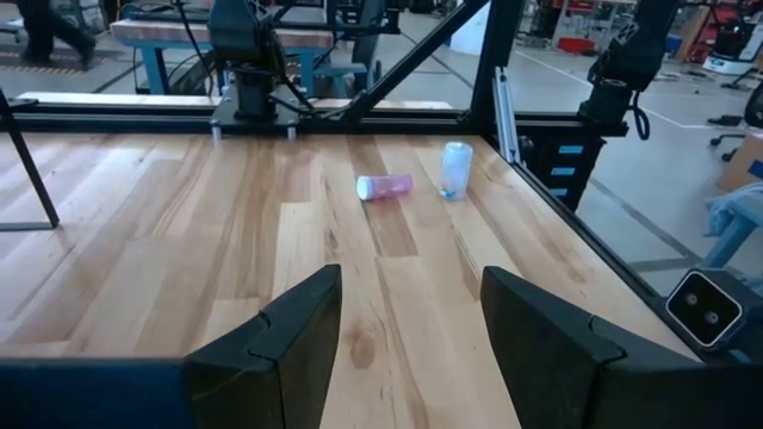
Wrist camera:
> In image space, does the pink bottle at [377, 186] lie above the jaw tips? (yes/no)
Yes.
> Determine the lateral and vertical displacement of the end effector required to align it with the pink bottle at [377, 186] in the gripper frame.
19 millimeters to the left and 61 millimeters down.
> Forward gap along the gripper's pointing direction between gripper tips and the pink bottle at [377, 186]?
Around 327 millimeters.
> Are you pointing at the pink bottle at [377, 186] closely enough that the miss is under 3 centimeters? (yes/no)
No.
